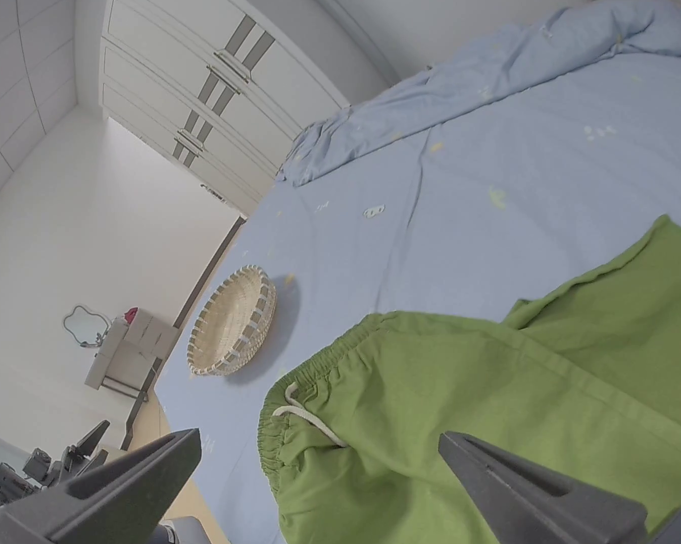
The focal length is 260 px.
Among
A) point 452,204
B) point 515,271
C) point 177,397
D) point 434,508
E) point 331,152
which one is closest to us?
point 434,508

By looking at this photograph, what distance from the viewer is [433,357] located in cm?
23.1

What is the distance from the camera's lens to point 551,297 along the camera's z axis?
195 millimetres

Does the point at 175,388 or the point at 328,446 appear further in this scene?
the point at 175,388

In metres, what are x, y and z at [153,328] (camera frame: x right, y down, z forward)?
(-2.346, 0.653, 2.740)

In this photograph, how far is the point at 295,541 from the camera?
14.9cm

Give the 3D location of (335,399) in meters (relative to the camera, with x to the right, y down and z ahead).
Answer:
(-0.003, 0.133, 0.254)

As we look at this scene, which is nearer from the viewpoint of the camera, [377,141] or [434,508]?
[434,508]

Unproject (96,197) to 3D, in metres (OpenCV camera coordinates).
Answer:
(-2.973, -1.045, 2.408)

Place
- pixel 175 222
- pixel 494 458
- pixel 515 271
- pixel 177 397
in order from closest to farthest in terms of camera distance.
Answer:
pixel 494 458 < pixel 515 271 < pixel 177 397 < pixel 175 222

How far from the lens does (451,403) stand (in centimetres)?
18.5

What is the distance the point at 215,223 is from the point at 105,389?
2.720 meters

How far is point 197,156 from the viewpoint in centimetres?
185.2

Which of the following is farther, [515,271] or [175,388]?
[175,388]

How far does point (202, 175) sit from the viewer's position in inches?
81.38

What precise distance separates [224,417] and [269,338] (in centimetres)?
18.8

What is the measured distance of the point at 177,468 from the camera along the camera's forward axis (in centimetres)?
6.0

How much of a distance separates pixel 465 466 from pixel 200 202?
389.8cm

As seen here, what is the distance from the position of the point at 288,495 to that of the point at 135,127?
2.625 metres

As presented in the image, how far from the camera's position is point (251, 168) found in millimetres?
1805

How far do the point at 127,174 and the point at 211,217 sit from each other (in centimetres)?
128.9

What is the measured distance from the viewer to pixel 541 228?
25.6 centimetres

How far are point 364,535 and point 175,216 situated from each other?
3.773 m
